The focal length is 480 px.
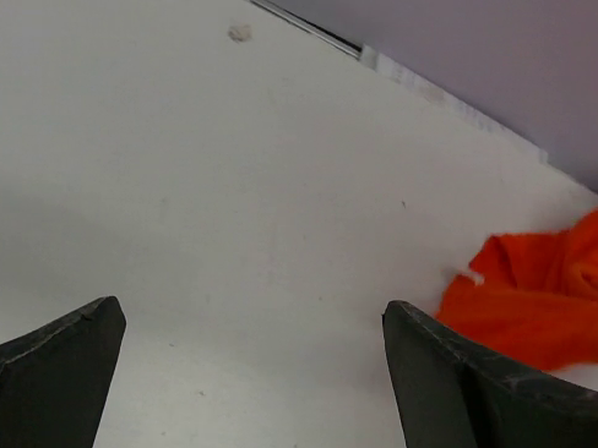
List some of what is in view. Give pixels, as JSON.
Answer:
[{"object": "orange shirt", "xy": [571, 282]}]

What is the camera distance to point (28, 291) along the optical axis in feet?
1.17

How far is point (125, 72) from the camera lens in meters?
0.47

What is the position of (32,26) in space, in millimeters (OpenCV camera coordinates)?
(-248, -184, 441)

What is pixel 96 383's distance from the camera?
0.405 ft

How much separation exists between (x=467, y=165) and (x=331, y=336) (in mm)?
311

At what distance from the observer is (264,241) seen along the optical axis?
46.4 cm

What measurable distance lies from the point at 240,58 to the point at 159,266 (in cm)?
25.7

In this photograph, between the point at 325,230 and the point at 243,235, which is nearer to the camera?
the point at 243,235

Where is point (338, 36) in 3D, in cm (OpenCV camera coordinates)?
(5.0, -24.2, 64.1)

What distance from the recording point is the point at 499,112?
701mm

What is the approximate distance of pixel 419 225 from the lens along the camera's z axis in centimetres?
55.9

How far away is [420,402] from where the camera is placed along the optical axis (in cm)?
11.3

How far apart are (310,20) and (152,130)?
286 mm

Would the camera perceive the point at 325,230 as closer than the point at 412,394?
No

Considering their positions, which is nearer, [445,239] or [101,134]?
[101,134]

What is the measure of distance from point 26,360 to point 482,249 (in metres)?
0.57

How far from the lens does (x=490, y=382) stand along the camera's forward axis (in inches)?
3.26
